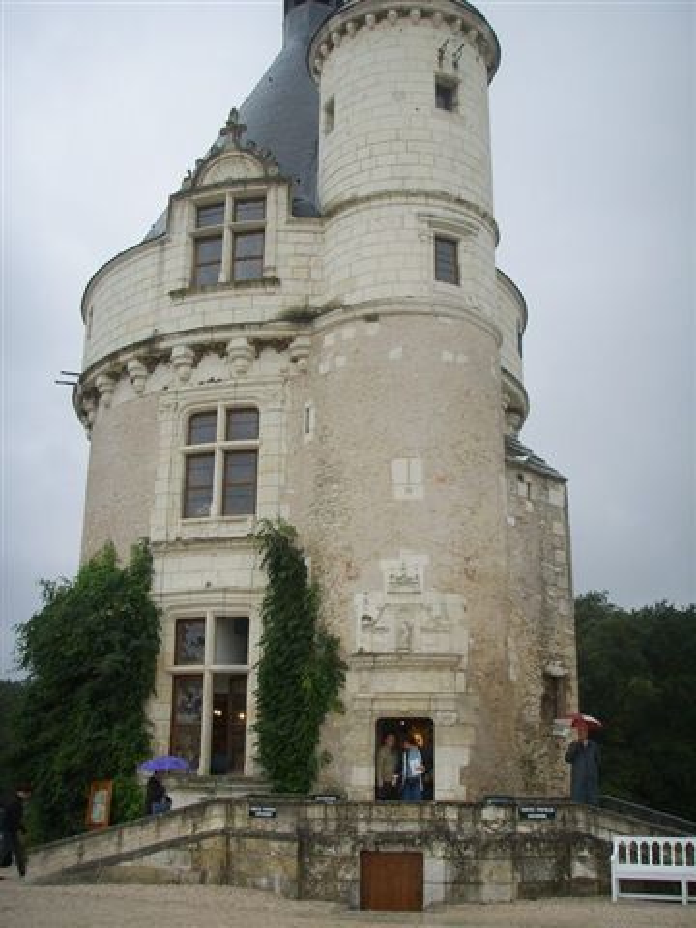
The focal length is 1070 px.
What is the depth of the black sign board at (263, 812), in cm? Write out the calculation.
Endpoints: (249, 811), (277, 813)
Physical size ≈ 34.8 cm
Size in the image = √((277 - 249)² + (813 - 811)²) = 28 px
Distance from the camera = focal length × physical size / size in the image = 1070 × 34.8 / 28 = 1329.9 cm
